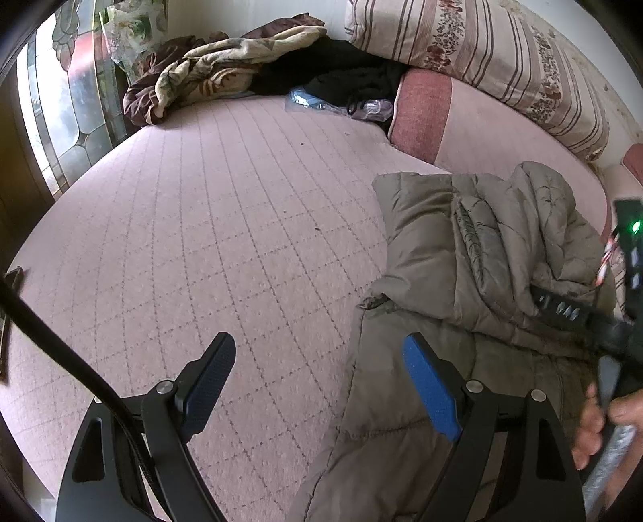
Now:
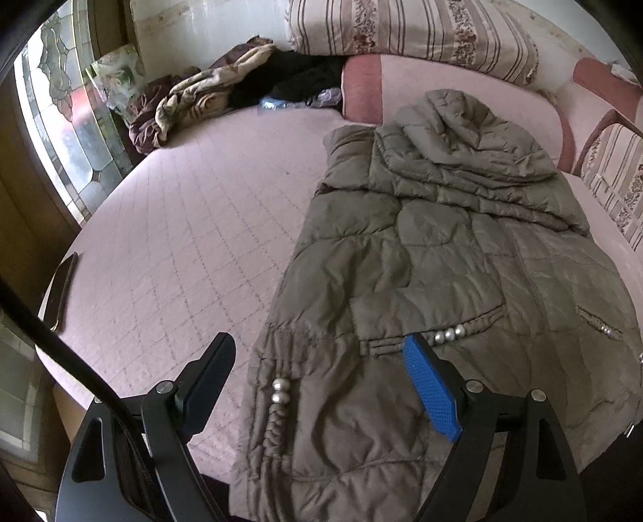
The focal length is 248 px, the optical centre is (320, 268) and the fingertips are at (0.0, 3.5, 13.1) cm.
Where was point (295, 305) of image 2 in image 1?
out of view
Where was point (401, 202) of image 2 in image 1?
[474, 340]
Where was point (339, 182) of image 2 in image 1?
[414, 306]
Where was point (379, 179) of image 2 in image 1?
[465, 311]
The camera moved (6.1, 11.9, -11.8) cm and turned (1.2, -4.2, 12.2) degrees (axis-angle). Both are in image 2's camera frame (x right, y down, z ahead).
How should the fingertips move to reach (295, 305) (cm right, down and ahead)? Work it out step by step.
In image 1: out of view, so can't triangulate
Depth ≈ 18.1 cm
Right of the camera = (x - centre x) * depth / focal length = (295 - 320) * 18.1 / 248 = -1.8 cm
Down from the camera = (y - centre y) * depth / focal length = (305 - 268) * 18.1 / 248 = 2.7 cm
From the fingertips = (right, down, depth) - fingertips = (-1.8, 2.7, 18.1) - (0.0, 3.5, 13.1) = (-1.8, -0.8, 5.0) cm
Would closing now pinch that exact spot? no
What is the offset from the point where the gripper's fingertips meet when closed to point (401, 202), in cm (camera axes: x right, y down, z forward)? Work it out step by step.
In image 1: (474, 340)
Lens distortion: too large to triangulate
Depth ≈ 28.5 cm
Right of the camera ≈ 10.0 cm
Down from the camera ≈ -8.1 cm
From the fingertips = (right, down, depth) - fingertips = (10.0, -8.1, 28.5) - (0.0, 3.5, 13.1) = (10.0, -11.6, 15.4) cm
Would closing now pinch that exact spot? no
